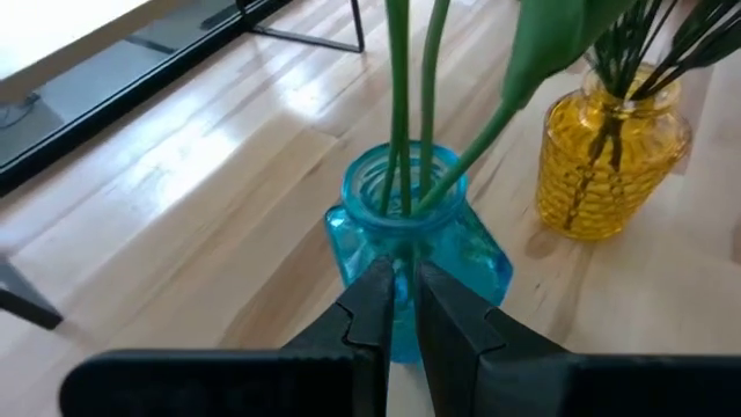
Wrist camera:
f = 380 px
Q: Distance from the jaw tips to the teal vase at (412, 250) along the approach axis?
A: 2.6 centimeters
